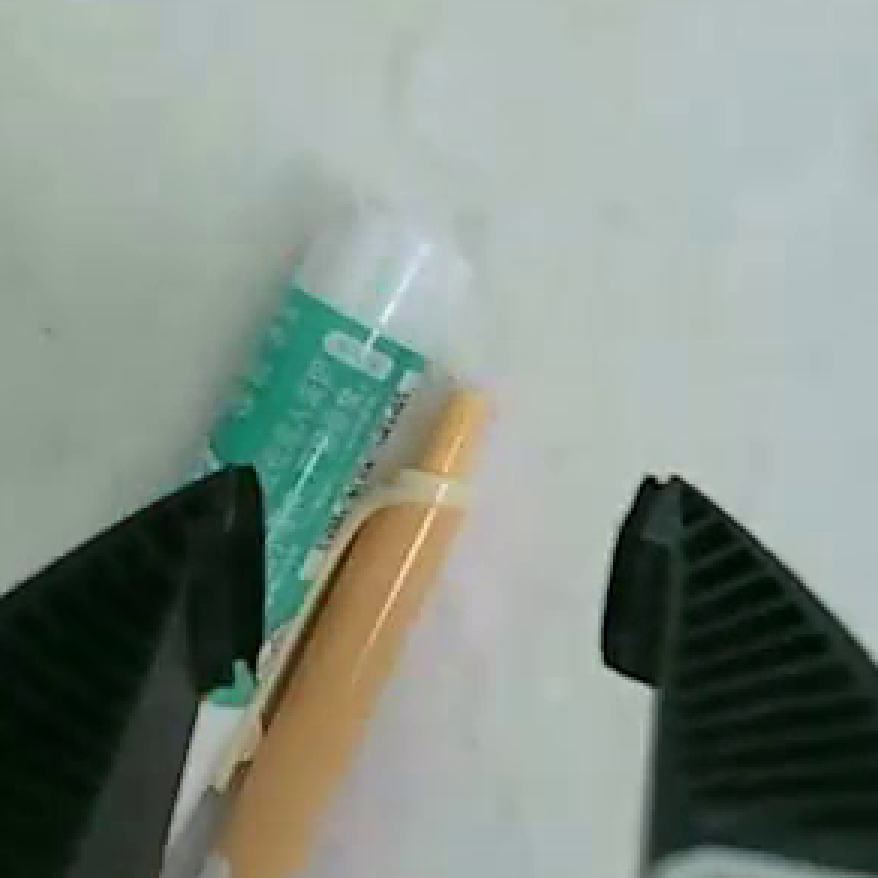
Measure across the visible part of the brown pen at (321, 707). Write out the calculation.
True size ≈ 1.2 cm
Edge pixels: (275, 686), (362, 727)
Size in the image = √((362 − 275)² + (727 − 686)²) = 96 px
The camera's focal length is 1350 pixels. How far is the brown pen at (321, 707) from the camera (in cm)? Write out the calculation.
Depth = focal length × true size ÷ size in the image = 1350 × 1.2 ÷ 96 = 16.9 cm
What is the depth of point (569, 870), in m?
0.180
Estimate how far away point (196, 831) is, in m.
0.173
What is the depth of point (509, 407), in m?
0.181
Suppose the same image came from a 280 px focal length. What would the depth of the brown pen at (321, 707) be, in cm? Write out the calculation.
Depth = focal length × true size ÷ size in the image = 280 × 1.2 ÷ 96 = 3.5 cm
